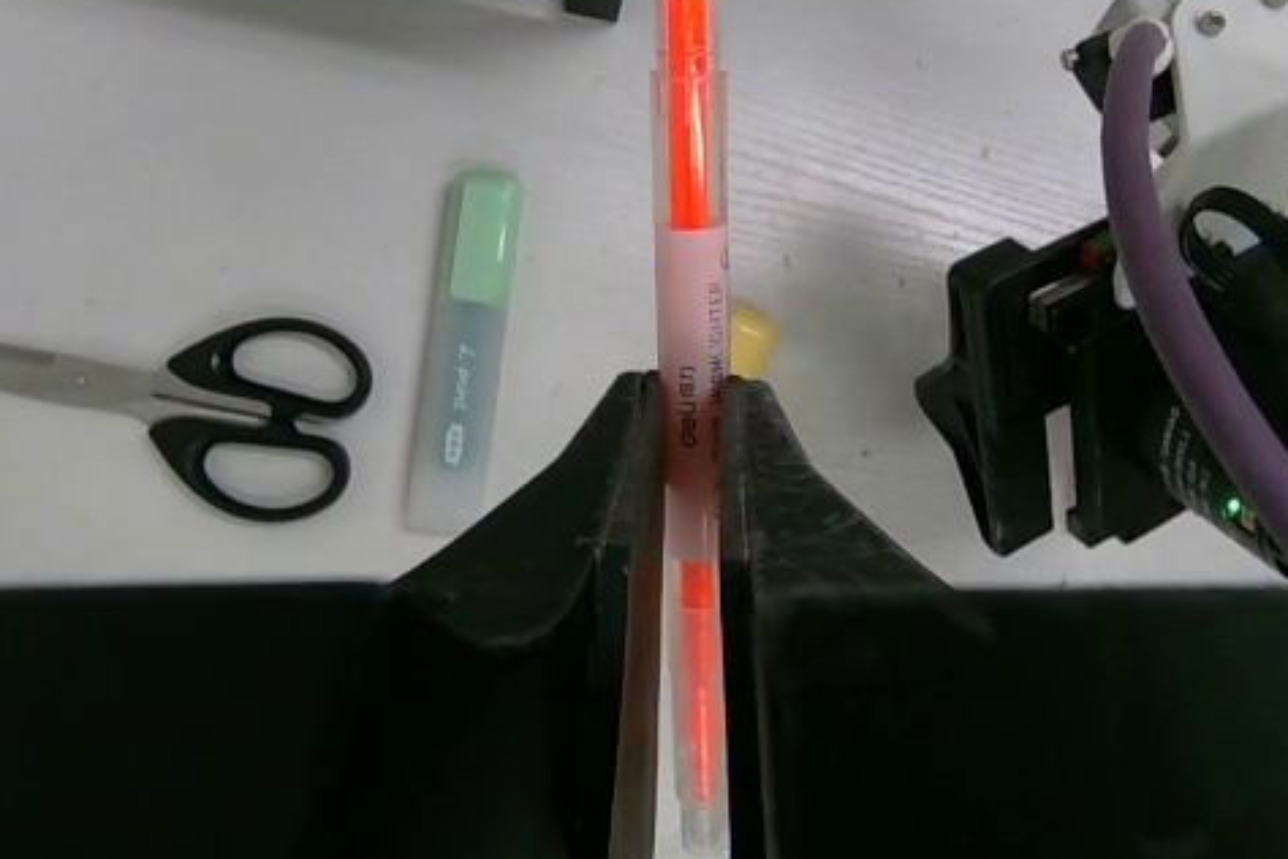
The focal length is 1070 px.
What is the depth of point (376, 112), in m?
0.363
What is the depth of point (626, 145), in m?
0.378
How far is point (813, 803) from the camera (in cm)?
3.2
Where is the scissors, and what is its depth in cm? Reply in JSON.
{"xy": [197, 403], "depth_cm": 33.3}
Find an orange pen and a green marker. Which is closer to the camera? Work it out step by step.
Orange pen: pixel (691, 77), depth ≈ 13.3 cm
Green marker: pixel (485, 199), depth ≈ 35.4 cm
Compare the depths: 13.3 < 35.4
Closer: orange pen
